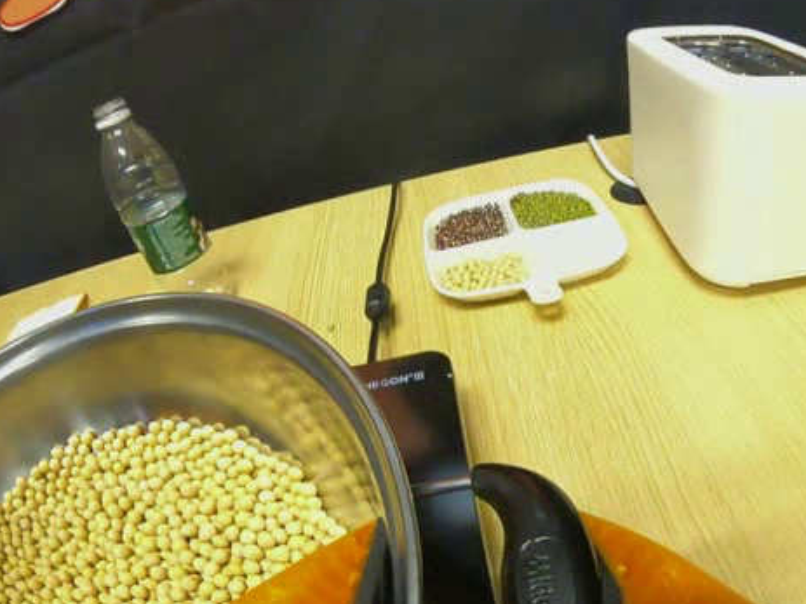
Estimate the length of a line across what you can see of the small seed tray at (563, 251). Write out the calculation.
True span ~ 15.4 cm
Edge pixels: (425, 266), (619, 228)
Apparent span = sqrt((619 - 425)**2 + (266 - 228)**2) = 198 px
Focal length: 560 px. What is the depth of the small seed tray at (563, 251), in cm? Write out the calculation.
Depth = focal length * true span / apparent span = 560 * 15.4 / 198 = 43.6 cm
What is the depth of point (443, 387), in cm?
27.0
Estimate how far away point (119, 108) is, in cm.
36.2
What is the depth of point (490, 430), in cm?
29.6
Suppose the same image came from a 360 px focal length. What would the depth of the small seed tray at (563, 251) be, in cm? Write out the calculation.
Depth = focal length * true span / apparent span = 360 * 15.4 / 198 = 28.0 cm
